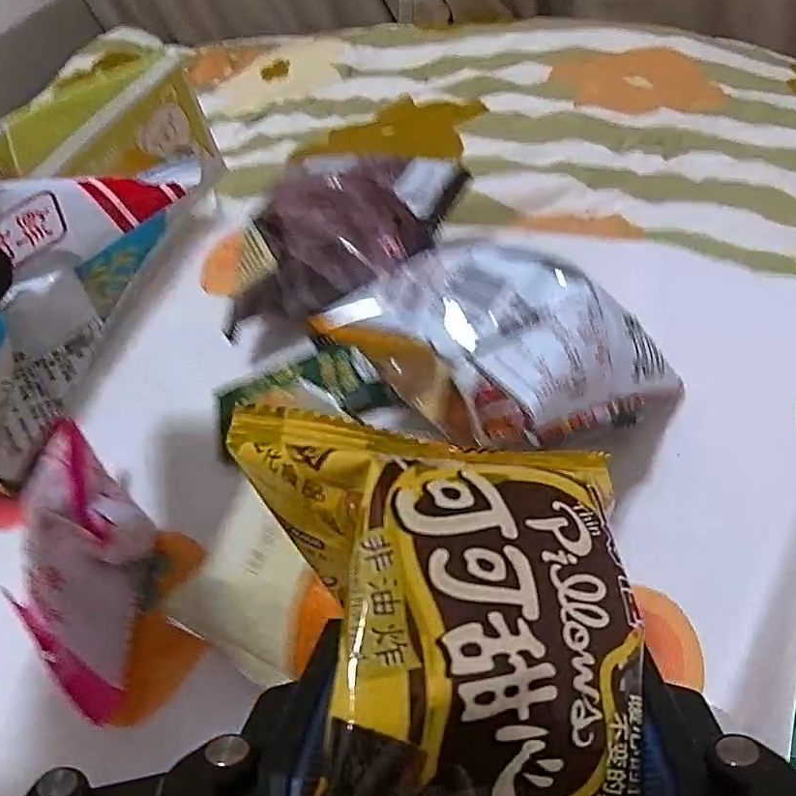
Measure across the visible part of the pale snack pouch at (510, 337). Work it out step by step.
Physical size ≈ 7.5 cm
Endpoints: (439, 428), (568, 264)
Size in the image = √((568 - 439)² + (428 - 264)²) = 209 px
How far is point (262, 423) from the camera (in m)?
0.10
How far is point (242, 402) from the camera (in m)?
0.27
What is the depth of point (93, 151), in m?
0.26
